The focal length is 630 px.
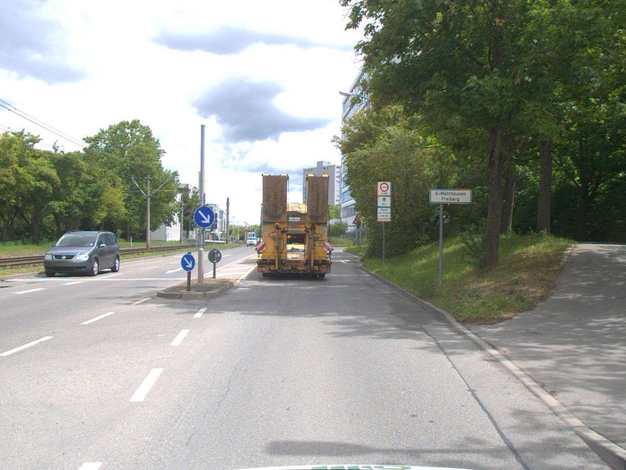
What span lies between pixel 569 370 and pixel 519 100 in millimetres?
7567

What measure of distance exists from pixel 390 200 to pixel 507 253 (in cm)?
1014

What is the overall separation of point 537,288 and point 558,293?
2.04 ft

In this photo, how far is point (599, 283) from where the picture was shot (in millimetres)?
13279

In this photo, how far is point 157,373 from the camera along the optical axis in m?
7.08

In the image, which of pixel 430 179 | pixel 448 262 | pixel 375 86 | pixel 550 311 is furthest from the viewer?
pixel 430 179

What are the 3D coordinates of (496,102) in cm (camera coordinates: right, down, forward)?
(399, -275, 1365)

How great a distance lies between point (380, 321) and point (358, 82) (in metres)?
6.32

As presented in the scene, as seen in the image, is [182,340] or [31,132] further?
[31,132]

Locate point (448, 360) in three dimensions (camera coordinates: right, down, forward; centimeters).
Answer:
(168, 148, 778)

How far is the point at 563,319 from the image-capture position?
35.4ft

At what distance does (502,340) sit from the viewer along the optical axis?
9.27 meters

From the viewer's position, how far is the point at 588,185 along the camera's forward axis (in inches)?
1346

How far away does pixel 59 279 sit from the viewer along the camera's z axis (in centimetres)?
2095

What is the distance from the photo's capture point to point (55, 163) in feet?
175

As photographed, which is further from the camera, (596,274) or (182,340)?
(596,274)

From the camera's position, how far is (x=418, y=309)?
44.1 ft

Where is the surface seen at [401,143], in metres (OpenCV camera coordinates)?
(4.41, -4.36, 31.43)

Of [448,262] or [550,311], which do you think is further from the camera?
[448,262]

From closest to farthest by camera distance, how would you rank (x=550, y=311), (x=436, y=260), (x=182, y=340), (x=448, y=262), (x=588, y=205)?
(x=182, y=340), (x=550, y=311), (x=448, y=262), (x=436, y=260), (x=588, y=205)

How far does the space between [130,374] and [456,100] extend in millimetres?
9906

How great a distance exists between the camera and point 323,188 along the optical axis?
21.2m

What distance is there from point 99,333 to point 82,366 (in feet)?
8.10
